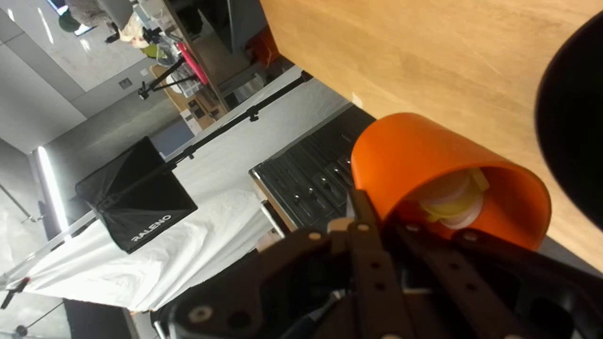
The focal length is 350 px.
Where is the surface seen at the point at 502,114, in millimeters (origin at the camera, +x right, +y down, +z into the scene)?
(175, -50, 304)

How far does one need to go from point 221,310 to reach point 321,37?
488 mm

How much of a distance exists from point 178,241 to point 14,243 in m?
3.300

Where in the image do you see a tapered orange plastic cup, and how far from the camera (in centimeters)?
[423,149], 14.6 centimeters

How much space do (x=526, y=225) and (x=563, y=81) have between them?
0.280ft

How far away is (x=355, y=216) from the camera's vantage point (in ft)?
0.468

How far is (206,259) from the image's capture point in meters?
2.493

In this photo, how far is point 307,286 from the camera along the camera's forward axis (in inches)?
4.86

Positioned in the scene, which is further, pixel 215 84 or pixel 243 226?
pixel 243 226

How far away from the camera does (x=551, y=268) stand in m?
0.103

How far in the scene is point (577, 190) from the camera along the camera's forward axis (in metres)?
0.208

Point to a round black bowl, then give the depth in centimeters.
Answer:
(574, 122), 19.9 centimeters

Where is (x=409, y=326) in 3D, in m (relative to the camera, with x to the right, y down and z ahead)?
(0.022, 0.033, 0.073)

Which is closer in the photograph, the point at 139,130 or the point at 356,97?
the point at 356,97

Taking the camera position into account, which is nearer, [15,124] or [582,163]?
[582,163]

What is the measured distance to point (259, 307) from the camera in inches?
3.55

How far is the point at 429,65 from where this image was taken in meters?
0.348

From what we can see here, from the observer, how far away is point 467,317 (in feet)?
0.255

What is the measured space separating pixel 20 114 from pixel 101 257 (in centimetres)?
427.4
